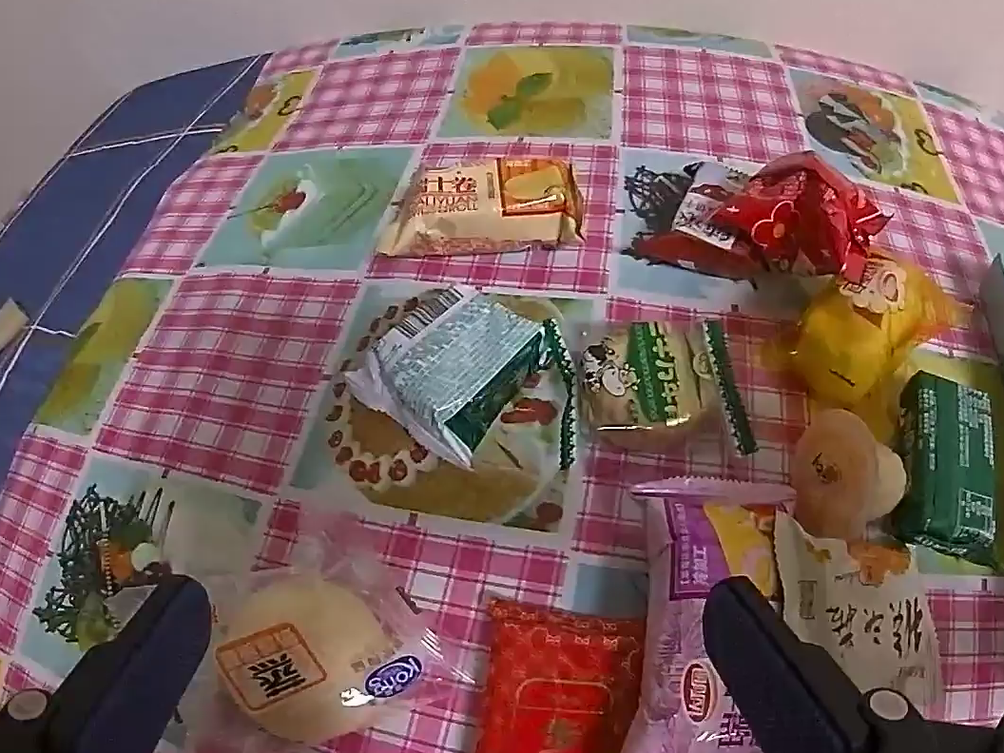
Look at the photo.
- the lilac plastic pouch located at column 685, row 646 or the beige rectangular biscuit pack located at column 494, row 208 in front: lilac plastic pouch
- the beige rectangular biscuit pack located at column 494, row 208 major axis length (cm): 9
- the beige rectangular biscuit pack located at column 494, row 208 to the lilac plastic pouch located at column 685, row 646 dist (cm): 20
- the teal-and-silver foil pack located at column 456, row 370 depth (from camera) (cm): 22
